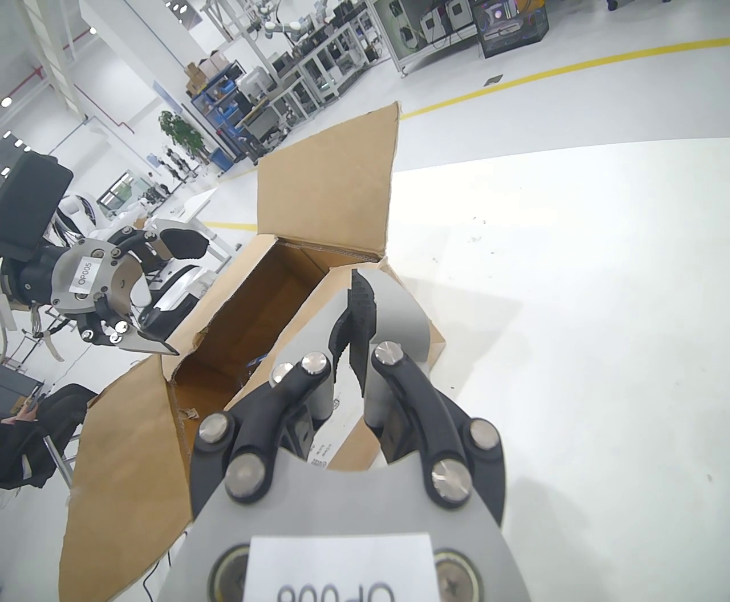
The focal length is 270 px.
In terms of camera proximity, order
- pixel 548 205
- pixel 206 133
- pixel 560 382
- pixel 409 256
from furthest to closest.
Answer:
pixel 206 133
pixel 409 256
pixel 548 205
pixel 560 382

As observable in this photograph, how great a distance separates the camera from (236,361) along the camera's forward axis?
1.391 ft

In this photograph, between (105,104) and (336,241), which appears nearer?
(336,241)

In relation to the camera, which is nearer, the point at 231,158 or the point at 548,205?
the point at 548,205

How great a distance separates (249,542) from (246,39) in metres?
5.387

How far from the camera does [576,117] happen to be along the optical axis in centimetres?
125.0

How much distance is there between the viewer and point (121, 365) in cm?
247.1

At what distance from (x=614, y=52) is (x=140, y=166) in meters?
6.740

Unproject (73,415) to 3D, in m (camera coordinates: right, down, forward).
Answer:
(-1.542, 0.691, 1.391)

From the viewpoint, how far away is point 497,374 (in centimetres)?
27.4

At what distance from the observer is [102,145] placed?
15.835 feet

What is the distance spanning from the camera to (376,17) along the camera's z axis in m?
2.704

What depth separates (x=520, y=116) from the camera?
58.86 inches

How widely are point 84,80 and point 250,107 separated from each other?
129.49 inches

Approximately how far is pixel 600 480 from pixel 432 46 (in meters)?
3.721

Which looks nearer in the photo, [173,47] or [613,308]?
[613,308]

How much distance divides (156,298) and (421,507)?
2443 millimetres

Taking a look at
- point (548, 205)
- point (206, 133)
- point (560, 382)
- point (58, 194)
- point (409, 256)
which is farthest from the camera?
point (206, 133)

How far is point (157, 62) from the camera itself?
147.14 inches

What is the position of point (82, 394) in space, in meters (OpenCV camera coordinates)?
(-1.549, 0.599, 1.460)

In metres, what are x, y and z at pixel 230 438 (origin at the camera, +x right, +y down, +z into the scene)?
(-0.030, 0.036, 0.064)

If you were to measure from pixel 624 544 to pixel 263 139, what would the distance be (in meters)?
5.210

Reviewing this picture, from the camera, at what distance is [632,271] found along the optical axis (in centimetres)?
25.4
